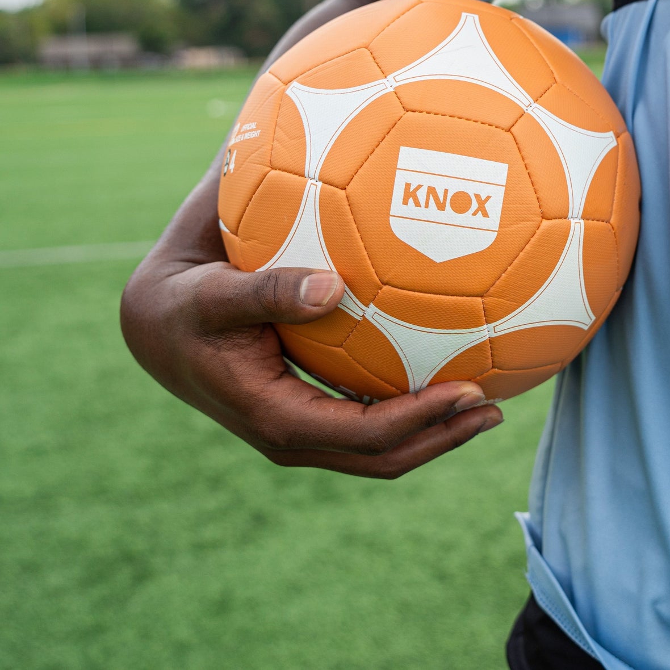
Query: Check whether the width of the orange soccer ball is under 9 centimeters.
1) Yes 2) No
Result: 2
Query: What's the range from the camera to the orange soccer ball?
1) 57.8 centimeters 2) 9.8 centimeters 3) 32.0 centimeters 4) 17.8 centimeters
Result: 1
